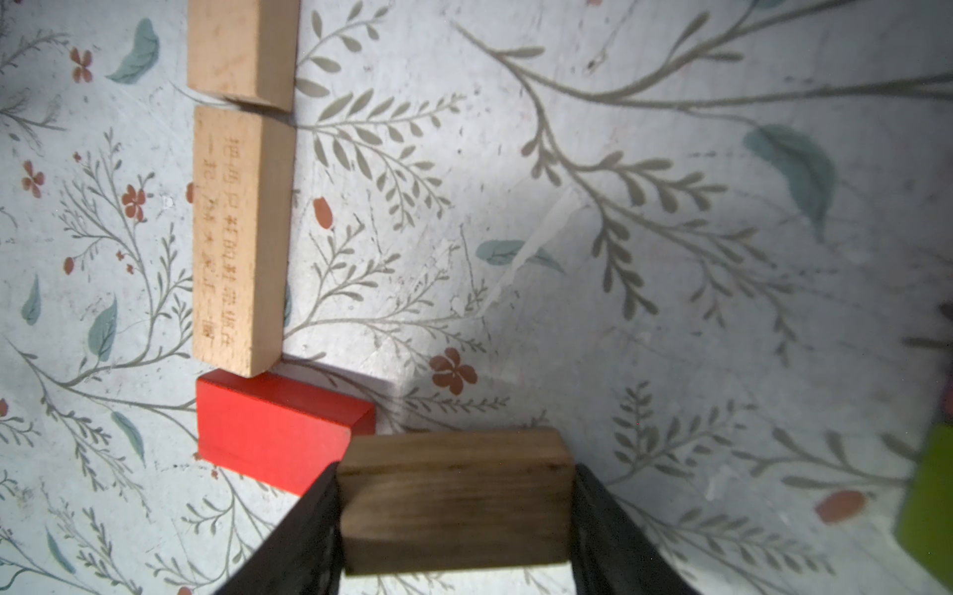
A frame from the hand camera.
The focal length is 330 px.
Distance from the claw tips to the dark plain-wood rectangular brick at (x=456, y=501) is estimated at 1.8 centimetres.
